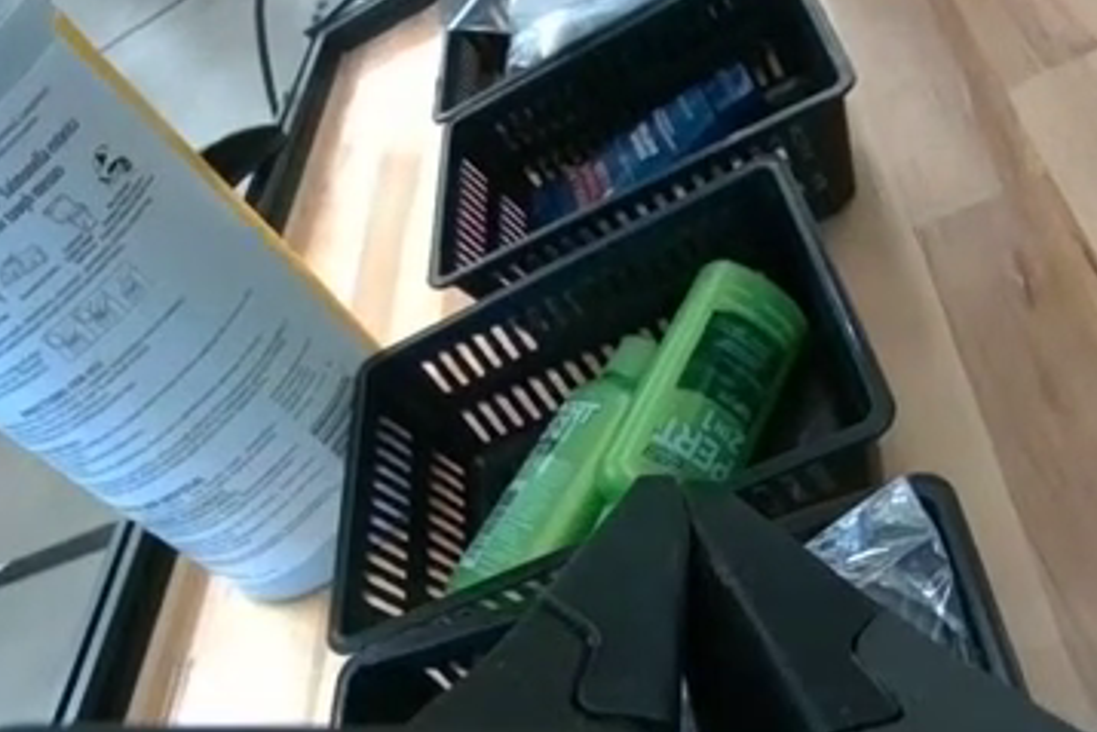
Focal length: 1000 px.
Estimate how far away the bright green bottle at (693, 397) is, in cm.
28.8
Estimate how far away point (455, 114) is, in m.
0.421
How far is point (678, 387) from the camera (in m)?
0.278
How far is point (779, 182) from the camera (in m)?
0.284
